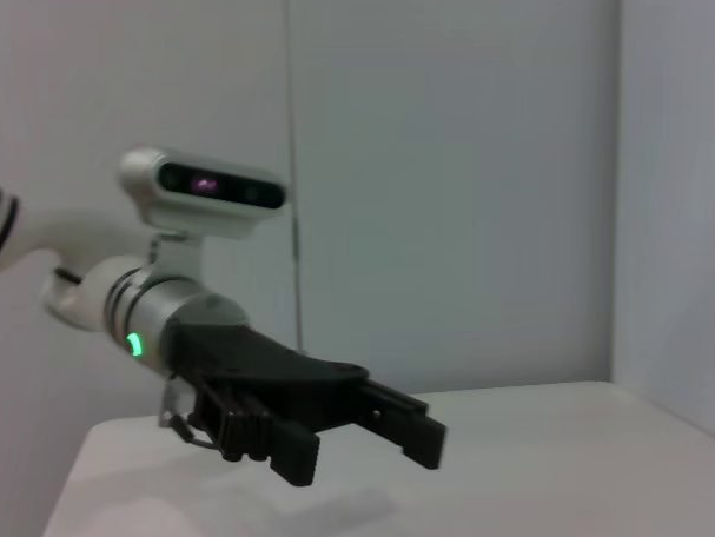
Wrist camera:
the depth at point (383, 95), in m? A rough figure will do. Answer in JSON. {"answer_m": 0.76}
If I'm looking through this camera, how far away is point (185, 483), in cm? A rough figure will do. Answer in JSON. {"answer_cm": 61}
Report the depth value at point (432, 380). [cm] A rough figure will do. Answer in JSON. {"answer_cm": 83}
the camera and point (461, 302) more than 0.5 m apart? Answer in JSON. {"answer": true}
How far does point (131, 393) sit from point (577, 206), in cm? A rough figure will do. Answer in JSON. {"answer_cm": 54}
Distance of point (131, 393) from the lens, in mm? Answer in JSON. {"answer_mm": 768}
